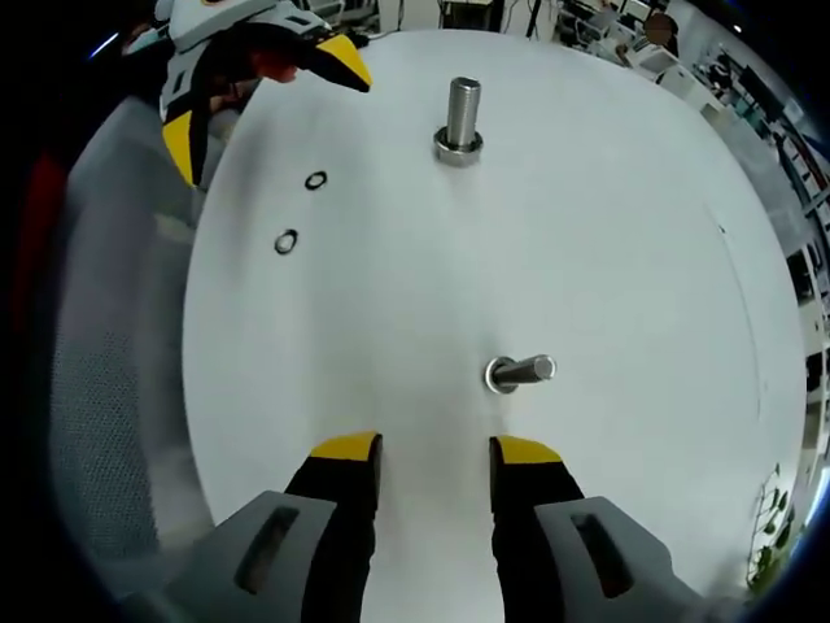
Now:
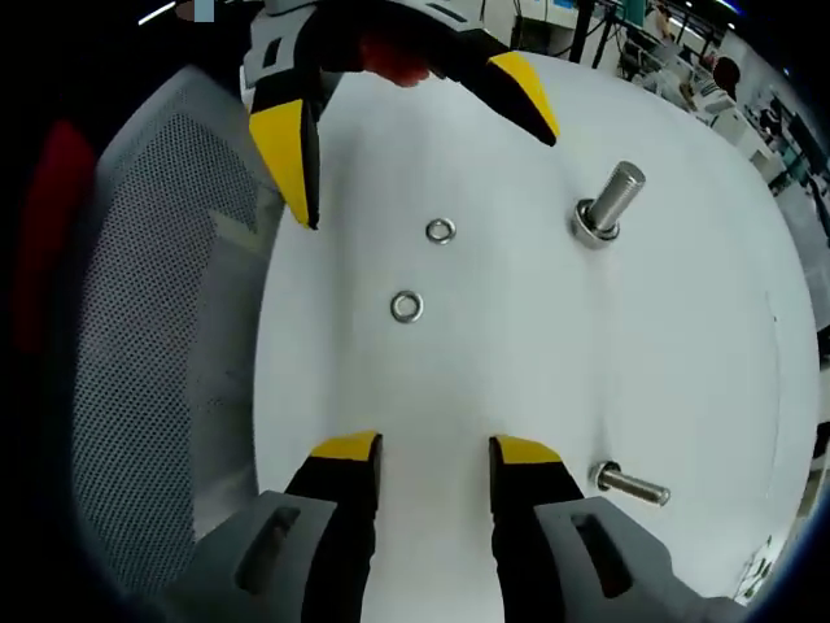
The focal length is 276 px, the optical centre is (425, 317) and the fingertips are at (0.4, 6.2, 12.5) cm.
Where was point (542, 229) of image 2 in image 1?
[409, 160]
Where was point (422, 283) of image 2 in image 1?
[300, 223]
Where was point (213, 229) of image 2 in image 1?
[157, 228]
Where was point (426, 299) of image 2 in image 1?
[301, 234]
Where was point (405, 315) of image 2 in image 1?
[286, 248]
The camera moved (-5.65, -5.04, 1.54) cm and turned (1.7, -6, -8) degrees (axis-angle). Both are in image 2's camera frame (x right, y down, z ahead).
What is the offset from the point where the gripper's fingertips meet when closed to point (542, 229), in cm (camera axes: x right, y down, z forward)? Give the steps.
In image 1: (409, 160)
Lens distortion: too large to triangulate
Depth by eye ≈ 16.8 cm
Right of the camera ≈ 8.0 cm
Down from the camera ≈ -6.0 cm
Offset = (right, down, depth) − fingertips = (8.0, -6.0, 16.8) − (0.4, 6.2, 12.5) = (7.6, -12.2, 4.3) cm
Is that point where the fingertips would close? no
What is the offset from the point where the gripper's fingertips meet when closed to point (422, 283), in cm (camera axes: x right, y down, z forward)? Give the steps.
In image 1: (300, 223)
Lens distortion: too large to triangulate
Depth by eye ≈ 16.2 cm
Right of the camera = (x − centre x) × depth ÷ focal length = (422 − 425) × 16.2 ÷ 276 = -0.2 cm
Down from the camera = (y − centre y) × depth ÷ focal length = (283 − 317) × 16.2 ÷ 276 = -2.0 cm
Offset = (right, down, depth) − fingertips = (-0.2, -2.0, 16.2) − (0.4, 6.2, 12.5) = (-0.6, -8.2, 3.7) cm
Is that point where the fingertips would close? no
